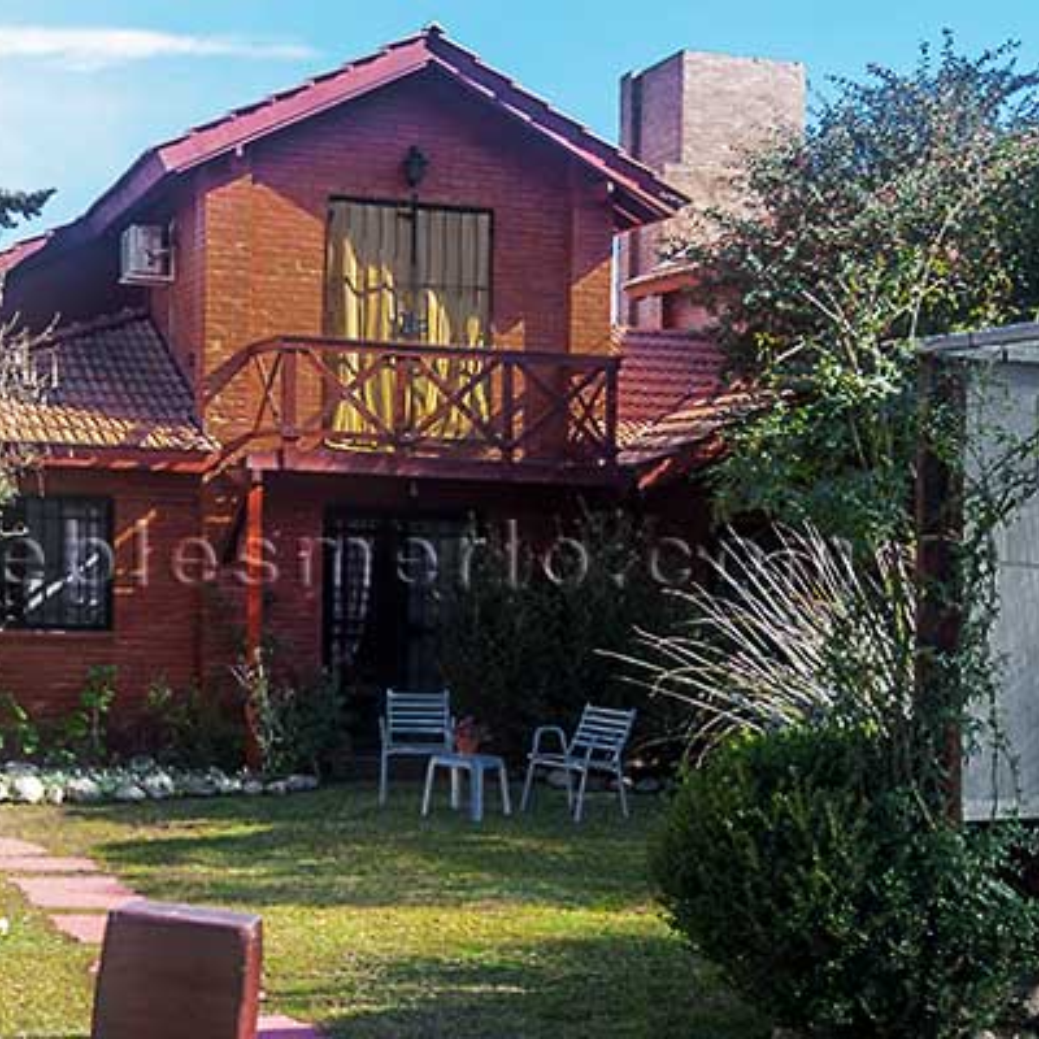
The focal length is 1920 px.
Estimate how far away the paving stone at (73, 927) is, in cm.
891.4
